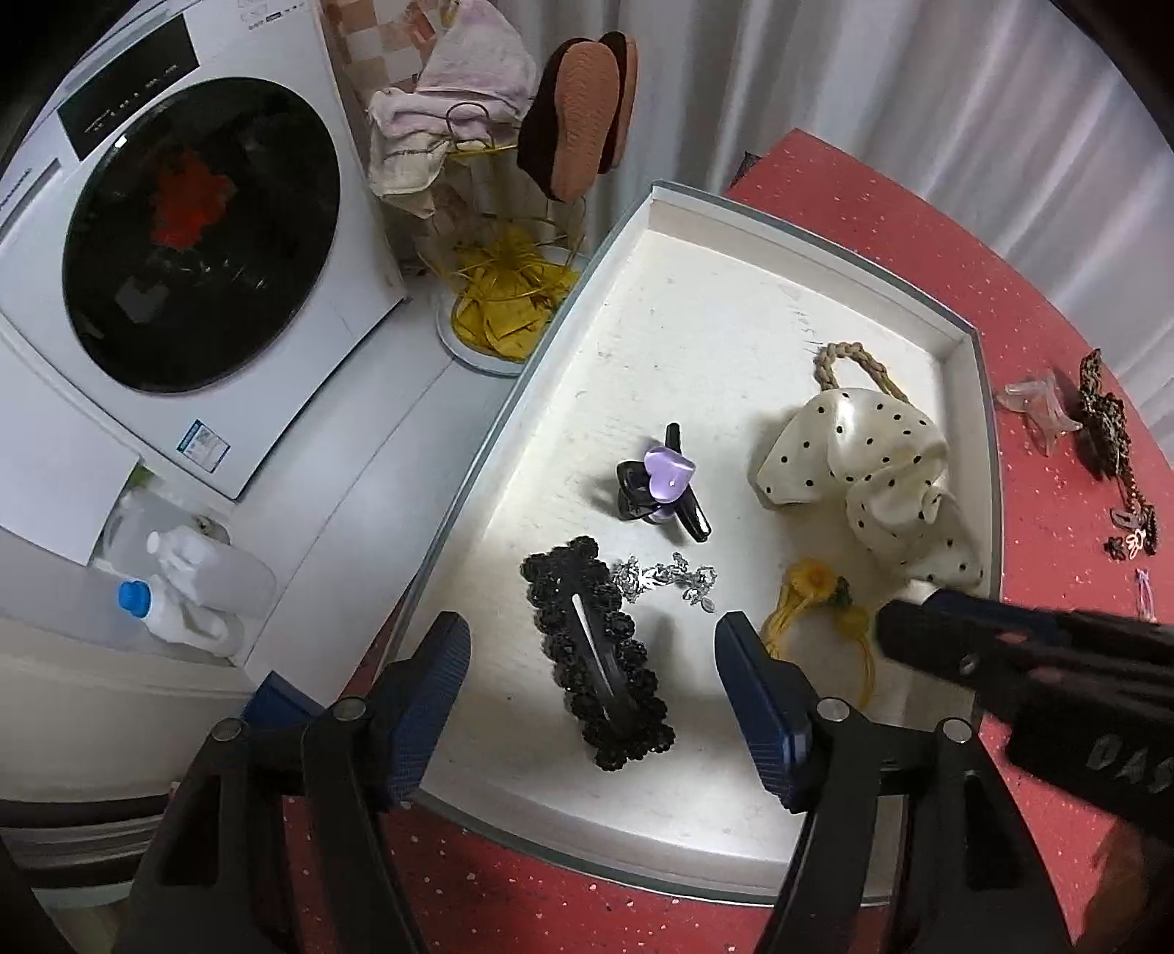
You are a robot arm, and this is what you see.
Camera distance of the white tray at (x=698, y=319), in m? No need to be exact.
0.20 meters
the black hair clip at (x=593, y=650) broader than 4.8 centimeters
No
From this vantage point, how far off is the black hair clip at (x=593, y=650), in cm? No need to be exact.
14 centimeters
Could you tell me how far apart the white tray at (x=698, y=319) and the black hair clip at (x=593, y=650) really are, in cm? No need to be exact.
16 centimeters
